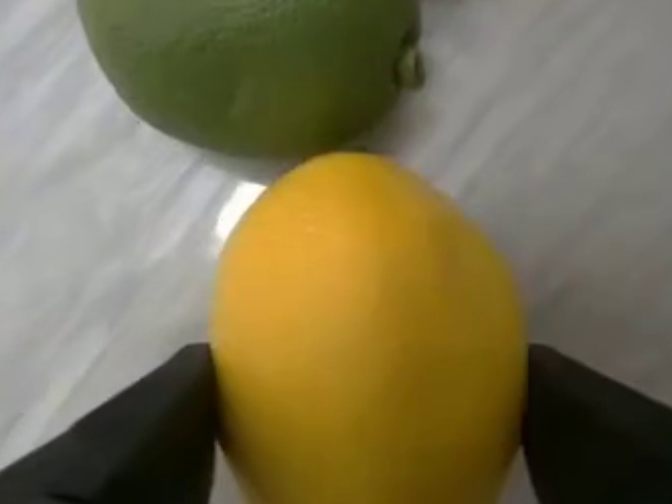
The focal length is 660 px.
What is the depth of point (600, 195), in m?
0.130
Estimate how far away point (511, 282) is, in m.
0.099
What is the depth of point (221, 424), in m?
0.098
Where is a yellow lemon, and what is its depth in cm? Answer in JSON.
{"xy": [371, 330], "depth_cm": 8.3}
